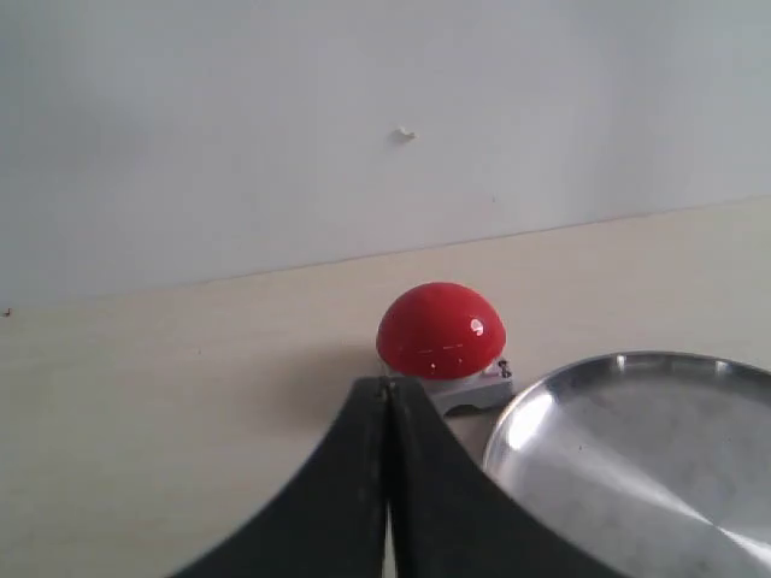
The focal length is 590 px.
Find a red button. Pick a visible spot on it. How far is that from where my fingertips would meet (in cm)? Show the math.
Where the fingertips would meet: pixel (391, 419), depth ≈ 12.0 cm
Red button: pixel (440, 331), depth ≈ 40.3 cm
Forward = object depth - fingertip depth = 40.3 - 12.0 = 28.3 cm
Right of the fingertips ≈ 3.7 cm
Down from the fingertips ≈ 1.6 cm
Total distance = sqrt(forward^2 + right^2 + down^2) = sqrt(28.3^2 + 3.7^2 + 1.6^2) = 28.6 cm
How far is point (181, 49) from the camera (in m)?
0.45
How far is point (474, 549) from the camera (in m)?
0.06
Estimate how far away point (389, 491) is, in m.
0.10
